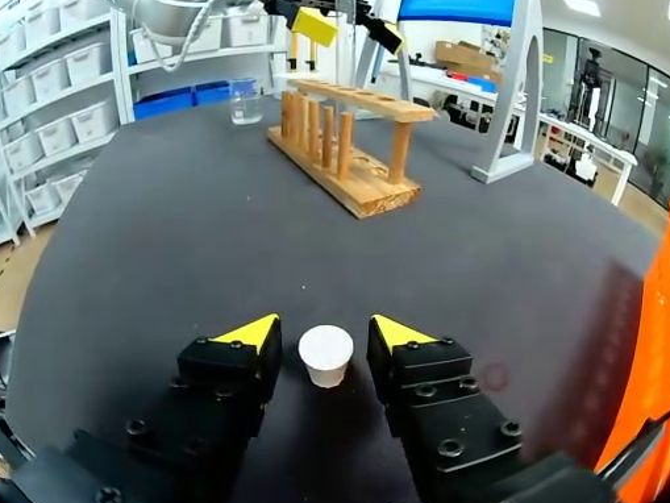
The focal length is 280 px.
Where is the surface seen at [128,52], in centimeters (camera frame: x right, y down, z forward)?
(-131.5, -120.6, 103.1)

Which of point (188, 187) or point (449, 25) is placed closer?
point (188, 187)

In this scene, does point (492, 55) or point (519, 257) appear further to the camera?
point (492, 55)

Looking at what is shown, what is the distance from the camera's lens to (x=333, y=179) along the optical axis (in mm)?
241

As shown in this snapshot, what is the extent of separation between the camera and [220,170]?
0.941 ft

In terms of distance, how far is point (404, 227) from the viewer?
0.215m

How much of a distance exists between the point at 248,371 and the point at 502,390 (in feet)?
0.392

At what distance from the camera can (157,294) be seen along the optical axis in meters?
0.150

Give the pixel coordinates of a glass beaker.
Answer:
[245,107]

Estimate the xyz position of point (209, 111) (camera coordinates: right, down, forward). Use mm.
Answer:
(-300, -328, 554)

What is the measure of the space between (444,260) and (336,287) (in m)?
0.080

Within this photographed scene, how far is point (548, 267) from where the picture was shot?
17.6 cm

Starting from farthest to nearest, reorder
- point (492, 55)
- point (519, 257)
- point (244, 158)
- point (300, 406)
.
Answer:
point (492, 55) > point (244, 158) > point (519, 257) > point (300, 406)

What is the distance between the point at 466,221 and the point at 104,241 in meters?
0.318

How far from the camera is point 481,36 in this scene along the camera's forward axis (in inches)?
110.28

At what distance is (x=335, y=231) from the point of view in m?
0.208

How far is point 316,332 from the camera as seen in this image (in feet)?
0.348

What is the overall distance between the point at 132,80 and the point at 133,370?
2158 millimetres

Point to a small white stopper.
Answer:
(324, 357)
